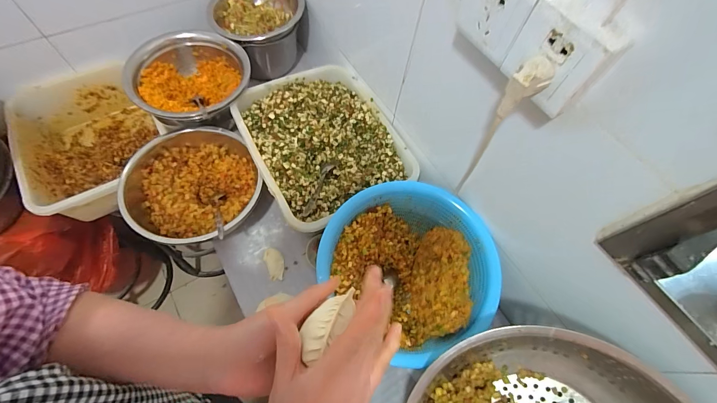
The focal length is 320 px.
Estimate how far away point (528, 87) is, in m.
0.341
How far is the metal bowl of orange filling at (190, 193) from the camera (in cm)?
69.6
